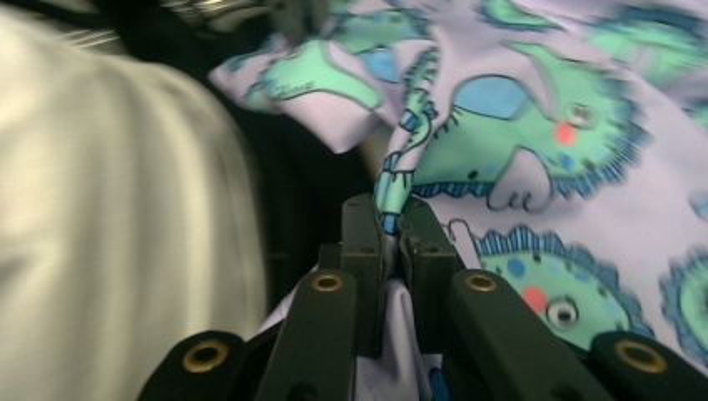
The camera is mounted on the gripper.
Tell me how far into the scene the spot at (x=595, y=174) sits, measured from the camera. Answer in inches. Somewhere near 4.4 inches.
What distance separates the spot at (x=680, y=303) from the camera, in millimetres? Looks like 96 millimetres.
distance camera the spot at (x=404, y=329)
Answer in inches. The depth is 3.0 inches.
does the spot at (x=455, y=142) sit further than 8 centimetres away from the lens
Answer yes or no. yes
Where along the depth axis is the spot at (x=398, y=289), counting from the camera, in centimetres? The spot at (x=398, y=289) sits about 8.1 centimetres away.
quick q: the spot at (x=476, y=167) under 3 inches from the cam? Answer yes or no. no
